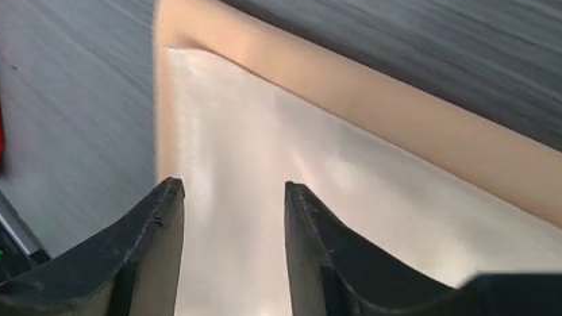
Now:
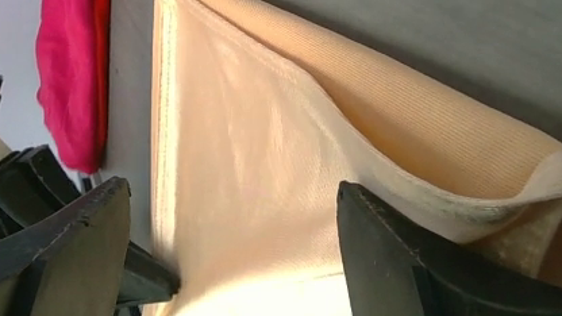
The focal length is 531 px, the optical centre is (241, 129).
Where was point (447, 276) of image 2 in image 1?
on the gripper
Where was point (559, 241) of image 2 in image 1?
moved
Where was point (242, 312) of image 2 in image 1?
out of view
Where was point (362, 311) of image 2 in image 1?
on the gripper
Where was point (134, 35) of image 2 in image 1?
[49, 26]
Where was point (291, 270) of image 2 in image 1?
out of view
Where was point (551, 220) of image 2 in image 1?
out of view
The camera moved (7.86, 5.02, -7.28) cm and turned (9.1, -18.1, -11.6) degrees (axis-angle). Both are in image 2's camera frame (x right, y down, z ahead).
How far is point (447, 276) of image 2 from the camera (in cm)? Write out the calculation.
In image 1: it moves with the camera, so can't triangulate
Depth by eye ≈ 7.9 cm
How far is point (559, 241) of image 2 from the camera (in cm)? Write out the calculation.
In image 1: it moved, so can't triangulate
Depth by eye ≈ 9.3 cm
